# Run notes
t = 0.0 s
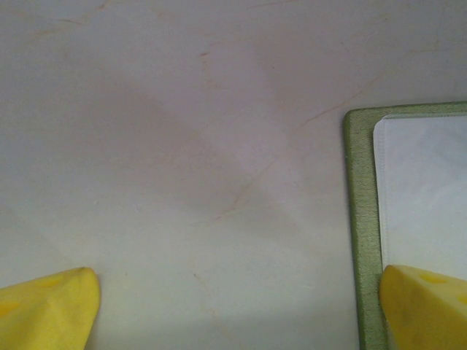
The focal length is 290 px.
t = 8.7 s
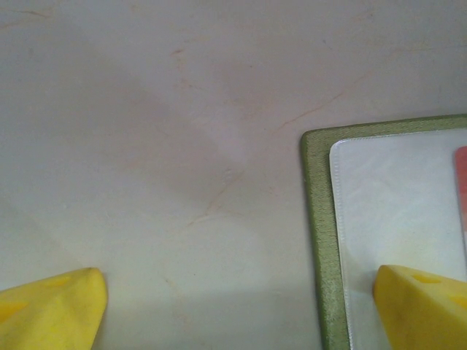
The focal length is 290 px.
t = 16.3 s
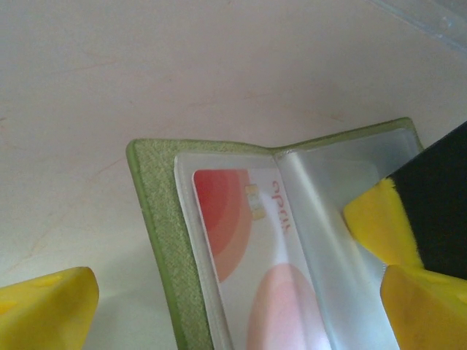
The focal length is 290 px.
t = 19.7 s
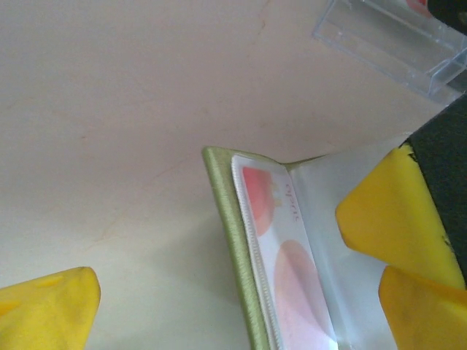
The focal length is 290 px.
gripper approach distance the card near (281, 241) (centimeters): 2.8
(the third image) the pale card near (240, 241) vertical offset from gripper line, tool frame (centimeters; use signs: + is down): -2.2
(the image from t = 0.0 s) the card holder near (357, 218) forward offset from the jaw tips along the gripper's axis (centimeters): 1.5
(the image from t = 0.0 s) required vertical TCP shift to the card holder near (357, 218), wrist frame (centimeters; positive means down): -1.4
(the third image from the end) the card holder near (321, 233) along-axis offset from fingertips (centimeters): 1.1
